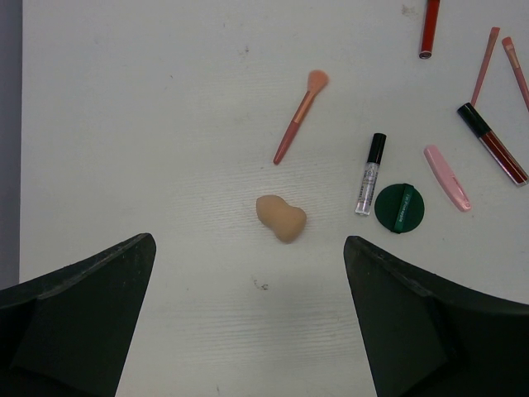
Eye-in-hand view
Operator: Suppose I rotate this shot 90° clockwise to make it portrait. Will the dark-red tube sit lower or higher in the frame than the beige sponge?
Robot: Lower
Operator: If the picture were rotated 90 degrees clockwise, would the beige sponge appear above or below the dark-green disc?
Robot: Above
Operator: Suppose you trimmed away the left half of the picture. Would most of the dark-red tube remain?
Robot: Yes
